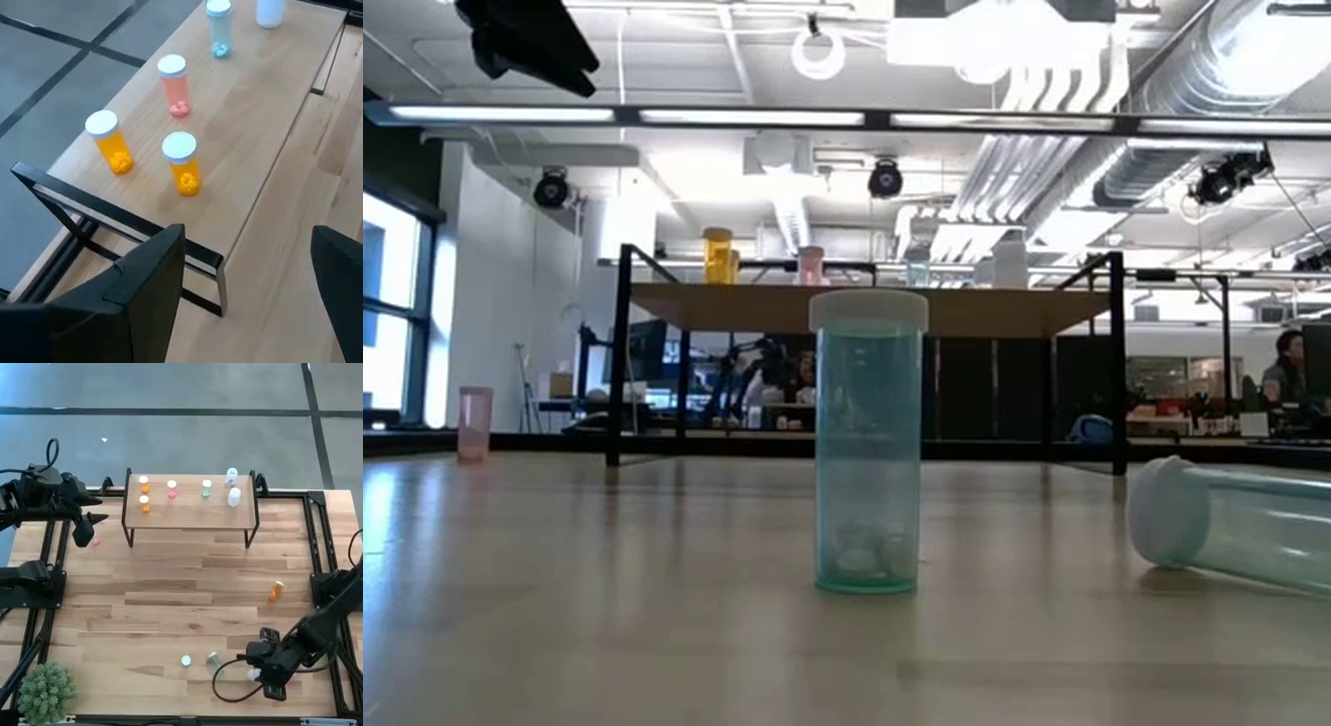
the pink bottle at (173, 85) lateral side vs the fingertips	left
wrist image vertical delta from the tool axis to the pink bottle at (173, 85)	3.8 cm up
